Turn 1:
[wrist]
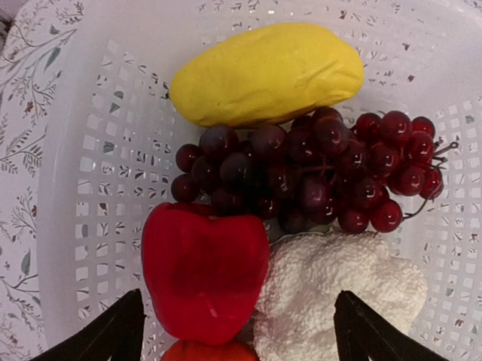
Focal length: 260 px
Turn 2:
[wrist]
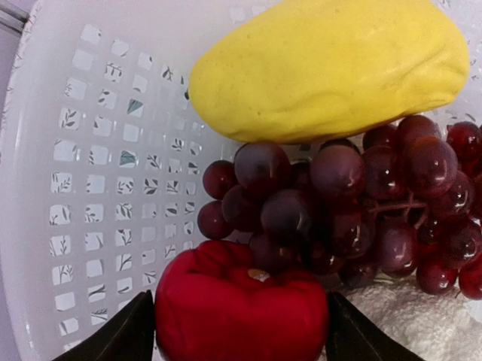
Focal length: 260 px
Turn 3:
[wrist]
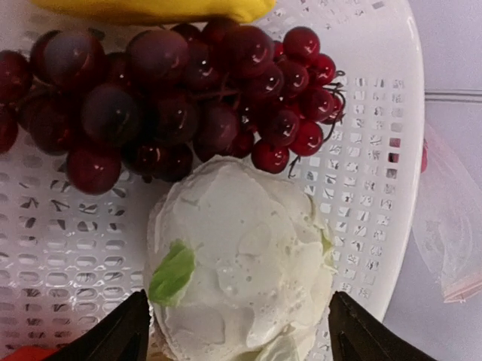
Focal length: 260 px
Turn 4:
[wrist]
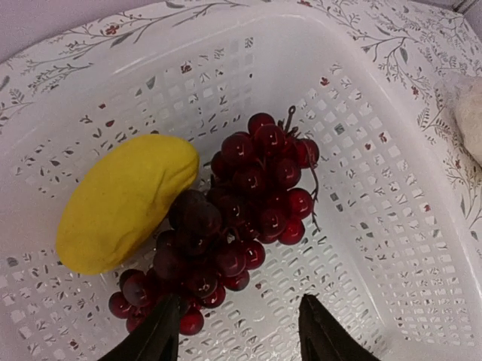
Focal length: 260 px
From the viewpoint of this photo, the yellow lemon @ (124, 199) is 5.2 in away.
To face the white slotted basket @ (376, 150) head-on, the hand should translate 3.4 in right and 1.6 in up.
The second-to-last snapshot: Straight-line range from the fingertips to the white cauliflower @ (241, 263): 0.8 in.
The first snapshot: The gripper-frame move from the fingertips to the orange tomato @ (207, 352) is 0.8 in left, 2.9 in down and 0.5 in forward.
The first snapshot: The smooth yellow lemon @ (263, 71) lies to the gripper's right.
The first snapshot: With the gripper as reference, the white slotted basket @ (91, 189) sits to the left.
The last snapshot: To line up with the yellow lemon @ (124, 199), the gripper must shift left.
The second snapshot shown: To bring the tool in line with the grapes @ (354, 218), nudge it right.
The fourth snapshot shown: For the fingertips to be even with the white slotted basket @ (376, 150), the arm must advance 3.0 in.
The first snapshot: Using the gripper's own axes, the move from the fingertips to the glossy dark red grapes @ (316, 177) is 1.6 in right, 1.1 in up and 2.4 in forward.
